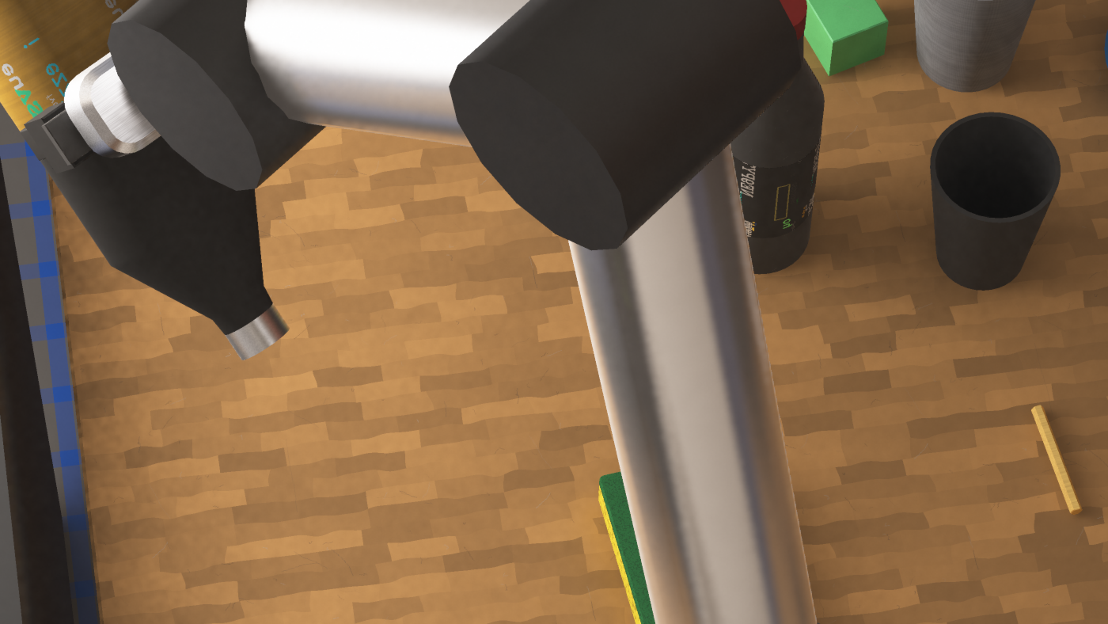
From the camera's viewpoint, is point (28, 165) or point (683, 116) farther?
point (28, 165)

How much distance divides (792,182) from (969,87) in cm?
18.9

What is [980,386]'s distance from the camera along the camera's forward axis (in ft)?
8.710

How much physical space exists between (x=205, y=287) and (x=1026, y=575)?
51.6 centimetres

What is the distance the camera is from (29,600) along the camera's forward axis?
2609mm

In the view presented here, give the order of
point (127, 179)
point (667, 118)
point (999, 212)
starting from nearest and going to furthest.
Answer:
1. point (667, 118)
2. point (127, 179)
3. point (999, 212)

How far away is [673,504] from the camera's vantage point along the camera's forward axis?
2111 millimetres

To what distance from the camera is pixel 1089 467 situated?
8.624 ft

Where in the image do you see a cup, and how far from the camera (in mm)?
(990, 196), 2694 mm

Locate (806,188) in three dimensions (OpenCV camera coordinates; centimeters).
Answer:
(14.3, -7.0, 263.0)

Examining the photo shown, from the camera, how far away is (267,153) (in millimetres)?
2119

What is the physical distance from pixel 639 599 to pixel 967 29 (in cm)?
39.6

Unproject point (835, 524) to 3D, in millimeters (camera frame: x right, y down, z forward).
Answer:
(158, 119, 2608)

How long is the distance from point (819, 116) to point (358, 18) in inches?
23.32

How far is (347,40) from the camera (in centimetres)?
203.7

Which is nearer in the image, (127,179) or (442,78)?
(442,78)

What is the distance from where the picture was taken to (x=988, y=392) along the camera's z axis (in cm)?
265.3

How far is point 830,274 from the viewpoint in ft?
8.830
